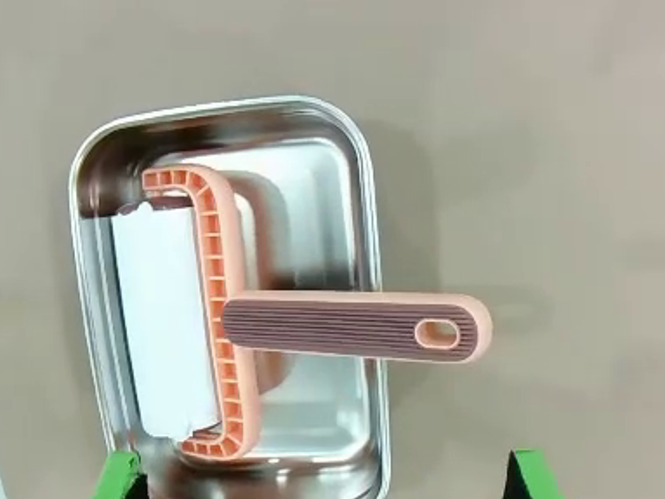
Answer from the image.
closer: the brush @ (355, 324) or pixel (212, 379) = the brush @ (355, 324)
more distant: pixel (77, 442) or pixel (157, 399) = pixel (77, 442)
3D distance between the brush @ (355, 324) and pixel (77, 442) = 7.8 in
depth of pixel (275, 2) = 11.4 in
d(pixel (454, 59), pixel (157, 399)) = 8.2 in
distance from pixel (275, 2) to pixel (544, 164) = 5.9 in
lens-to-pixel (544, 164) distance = 11.2 in
